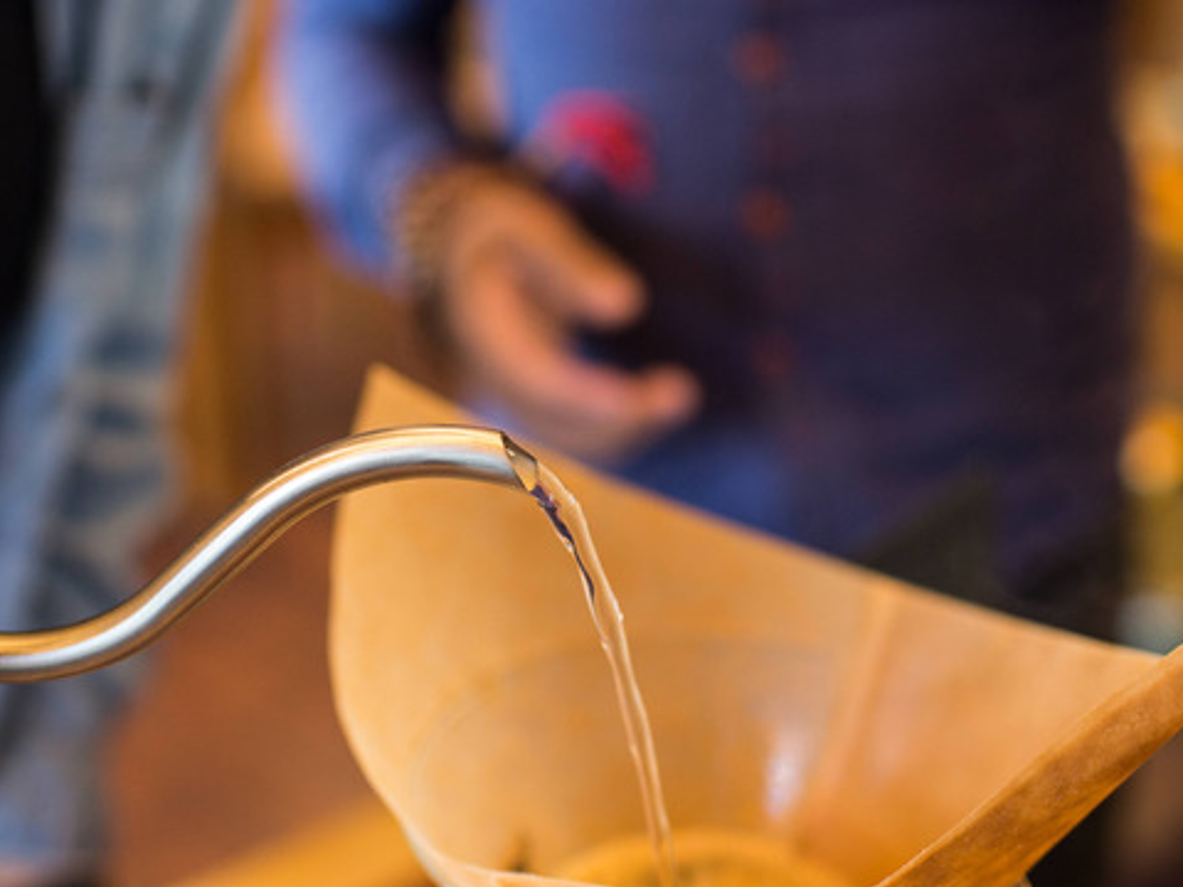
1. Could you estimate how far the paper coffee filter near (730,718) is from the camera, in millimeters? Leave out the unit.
557
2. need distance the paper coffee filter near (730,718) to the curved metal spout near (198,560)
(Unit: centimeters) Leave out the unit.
16
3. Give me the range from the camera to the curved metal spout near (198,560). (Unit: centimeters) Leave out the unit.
44
